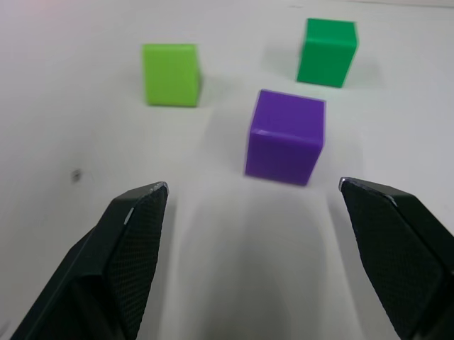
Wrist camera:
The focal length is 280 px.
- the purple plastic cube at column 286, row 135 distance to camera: 10.8 centimeters
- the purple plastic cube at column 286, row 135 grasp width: 2.9 centimeters
